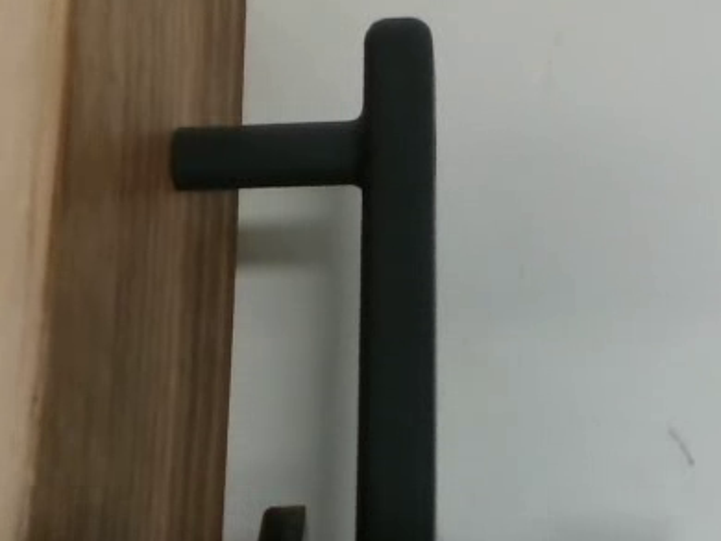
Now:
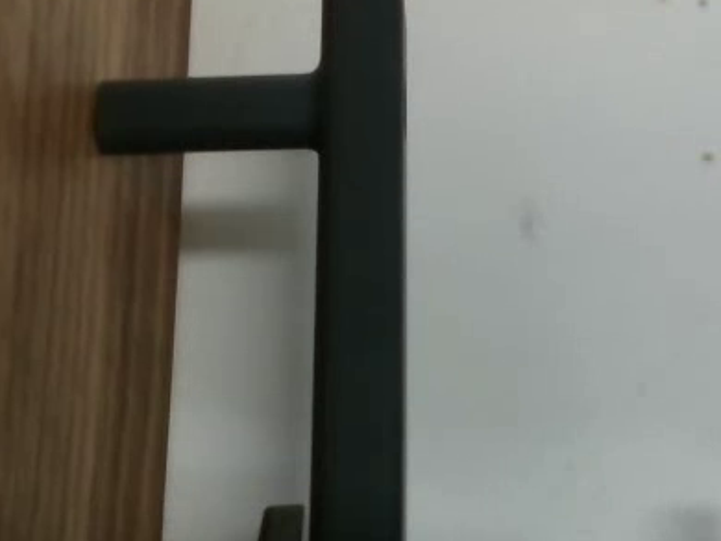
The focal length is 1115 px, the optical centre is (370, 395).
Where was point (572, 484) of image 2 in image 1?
out of view
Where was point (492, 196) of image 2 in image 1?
out of view
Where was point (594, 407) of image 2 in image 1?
out of view
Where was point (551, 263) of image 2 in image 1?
out of view
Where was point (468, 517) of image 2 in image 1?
out of view
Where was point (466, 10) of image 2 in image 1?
out of view
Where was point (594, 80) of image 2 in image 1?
out of view
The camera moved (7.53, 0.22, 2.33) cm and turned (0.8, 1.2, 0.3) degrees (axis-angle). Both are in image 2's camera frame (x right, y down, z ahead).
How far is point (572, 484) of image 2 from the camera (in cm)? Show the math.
Same point in image 1: out of view, so can't triangulate
Depth by eye: about 23.2 cm
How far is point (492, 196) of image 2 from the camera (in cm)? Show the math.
Same point in image 1: out of view, so can't triangulate
Depth by eye: about 25.4 cm
